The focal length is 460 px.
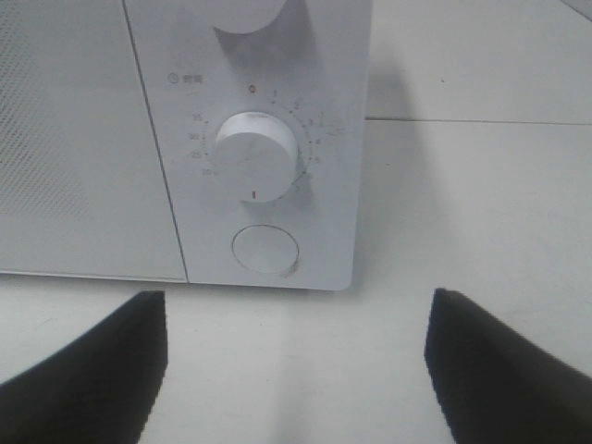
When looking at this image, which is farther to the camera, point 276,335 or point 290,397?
point 276,335

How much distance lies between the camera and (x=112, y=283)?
0.288m

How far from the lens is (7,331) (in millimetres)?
258

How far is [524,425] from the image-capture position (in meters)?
0.076

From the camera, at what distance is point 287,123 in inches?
7.87

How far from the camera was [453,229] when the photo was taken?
0.334 metres

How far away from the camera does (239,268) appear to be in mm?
256

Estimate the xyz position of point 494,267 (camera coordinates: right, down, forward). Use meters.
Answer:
(0.129, 0.042, 0.303)

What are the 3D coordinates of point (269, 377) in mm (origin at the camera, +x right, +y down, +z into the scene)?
(-14, 89, 237)

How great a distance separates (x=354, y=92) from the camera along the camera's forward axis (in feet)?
0.625

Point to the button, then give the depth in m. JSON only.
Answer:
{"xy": [266, 249], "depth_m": 0.245}

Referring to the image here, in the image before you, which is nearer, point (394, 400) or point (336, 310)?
point (394, 400)

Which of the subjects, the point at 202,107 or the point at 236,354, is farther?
the point at 236,354

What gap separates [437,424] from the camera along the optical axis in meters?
0.218

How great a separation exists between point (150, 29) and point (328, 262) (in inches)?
5.58

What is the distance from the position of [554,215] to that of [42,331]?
351 millimetres

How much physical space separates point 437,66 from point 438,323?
0.541 m

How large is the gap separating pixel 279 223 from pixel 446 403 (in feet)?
0.449
